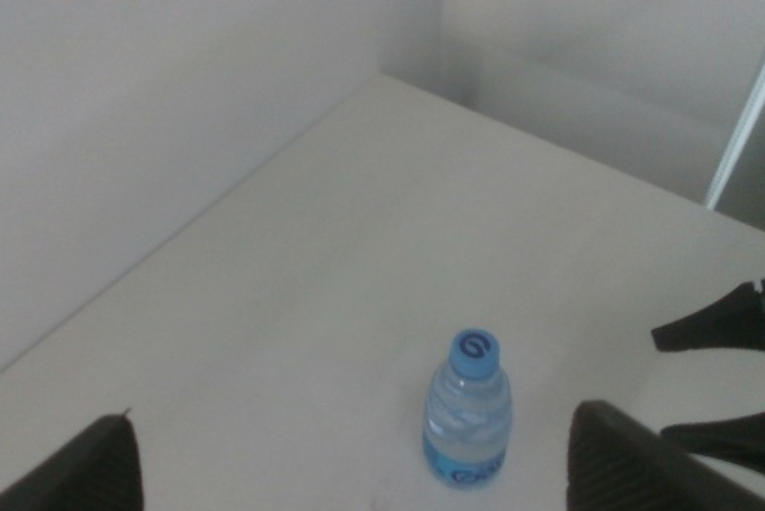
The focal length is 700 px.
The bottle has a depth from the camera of 0.486 m.
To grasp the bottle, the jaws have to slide right.
